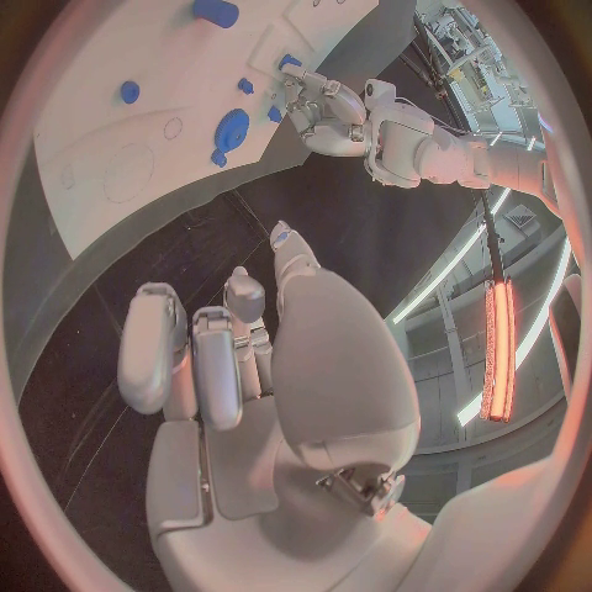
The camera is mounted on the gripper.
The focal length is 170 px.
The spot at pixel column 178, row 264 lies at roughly 25 in from the camera.
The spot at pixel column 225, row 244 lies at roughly 31 in from the camera.
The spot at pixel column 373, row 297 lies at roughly 45 in from the camera.
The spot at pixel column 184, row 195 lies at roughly 9 in from the camera.
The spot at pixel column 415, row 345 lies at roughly 100 in from the camera.
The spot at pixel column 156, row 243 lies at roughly 22 in from the camera.
